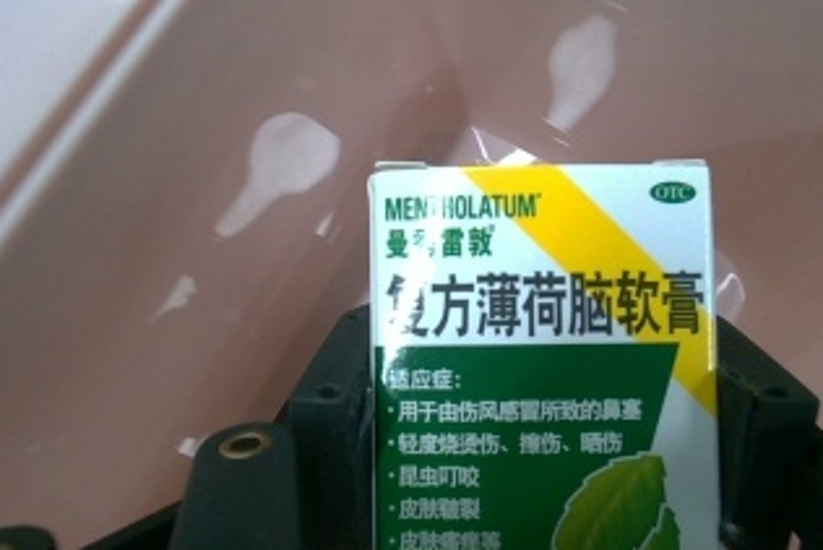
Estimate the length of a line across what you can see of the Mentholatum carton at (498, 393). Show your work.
Real size ≈ 4.9 cm
Edges: (373, 395), (714, 391)
Size in the image = √((714 - 373)² + (395 - 391)²) = 341 px
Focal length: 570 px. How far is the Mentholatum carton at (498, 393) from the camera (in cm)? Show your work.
Distance from the camera = focal length · real size / size in the image = 570 · 4.9 / 341 = 8.2 cm
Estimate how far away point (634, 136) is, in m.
0.191
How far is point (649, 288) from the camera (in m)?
0.082
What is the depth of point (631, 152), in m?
0.201
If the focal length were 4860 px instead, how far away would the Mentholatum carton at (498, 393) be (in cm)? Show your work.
Distance from the camera = focal length · real size / size in the image = 4860 · 4.9 / 341 = 69.8 cm
